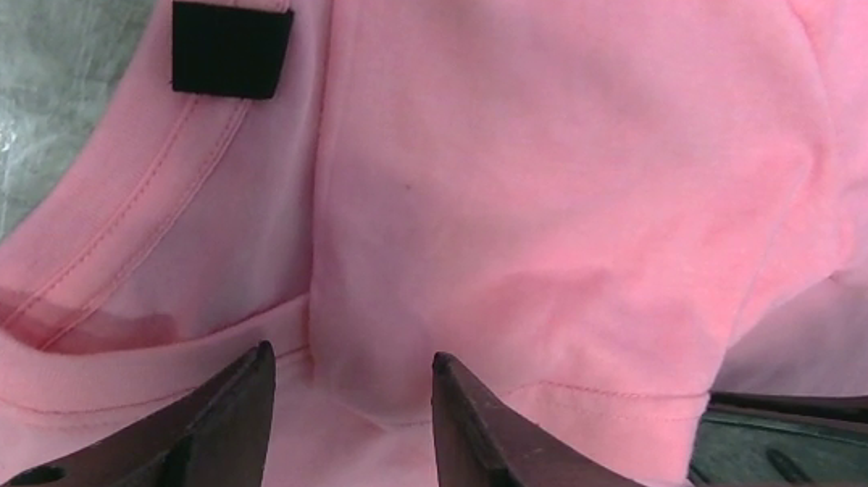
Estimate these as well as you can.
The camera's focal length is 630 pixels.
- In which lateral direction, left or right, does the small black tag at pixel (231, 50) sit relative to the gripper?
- left
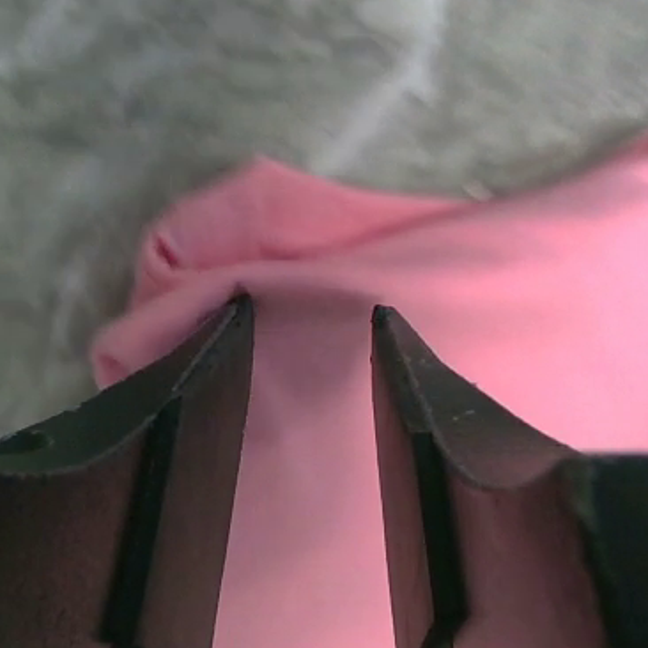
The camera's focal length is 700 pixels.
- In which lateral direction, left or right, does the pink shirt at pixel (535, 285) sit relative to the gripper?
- right
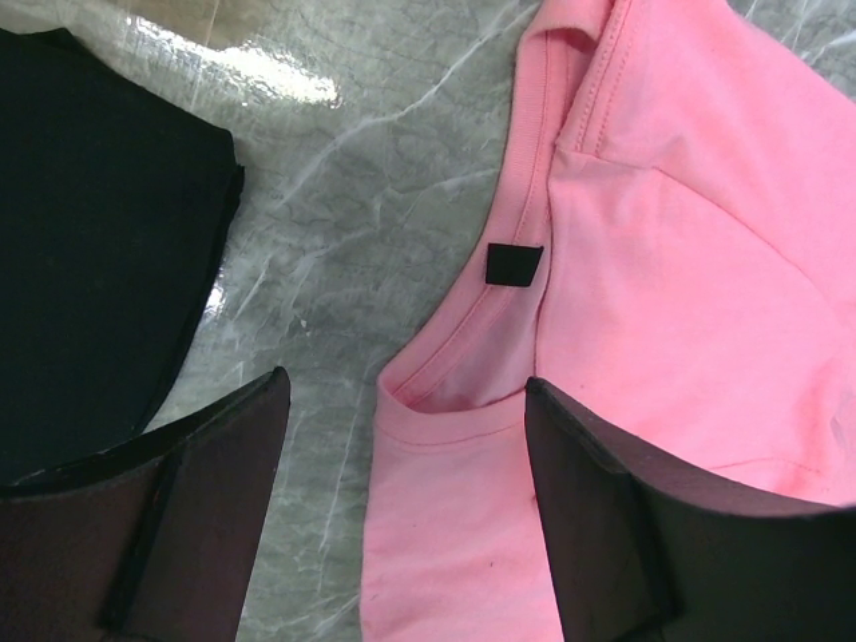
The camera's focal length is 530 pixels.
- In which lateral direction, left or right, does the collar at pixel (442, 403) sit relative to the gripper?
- right
